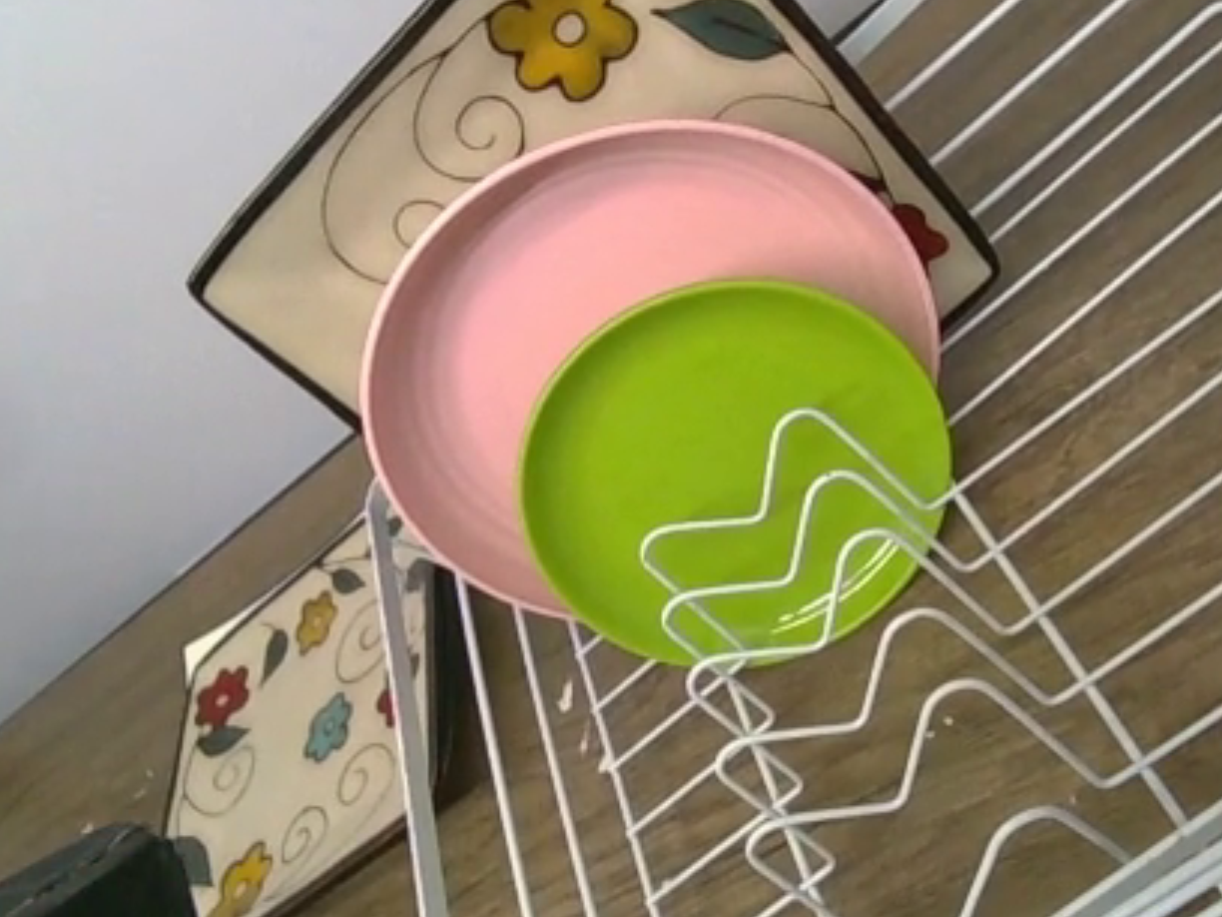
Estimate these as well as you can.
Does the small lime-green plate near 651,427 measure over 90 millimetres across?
Yes.

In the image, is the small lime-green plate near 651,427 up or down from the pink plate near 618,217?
Down.

